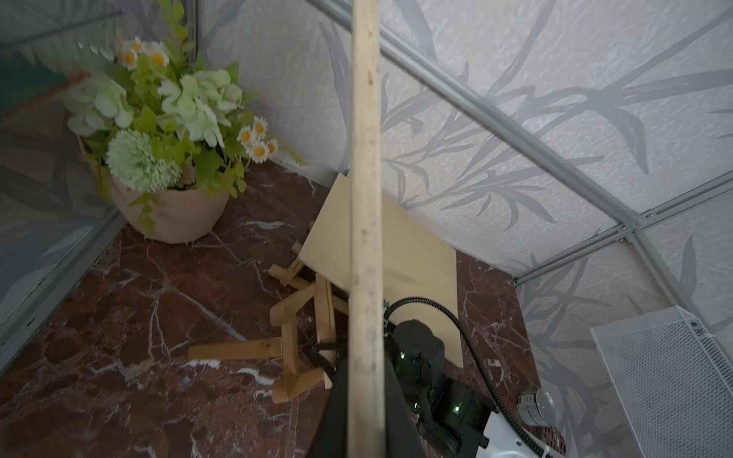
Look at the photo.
Tell me: the spot at (194, 113) or the flower pot at (170, 213), which is nearer the camera?
The spot at (194, 113).
Tell me: the spot at (377, 213) or the spot at (275, 103), which is nearer the camera?
The spot at (377, 213).
Tell me: the spot at (556, 250) or the spot at (234, 137), which is nearer the camera?
The spot at (234, 137).
Need depth of the spot at (172, 386) from the camera.
Around 39.1 centimetres.
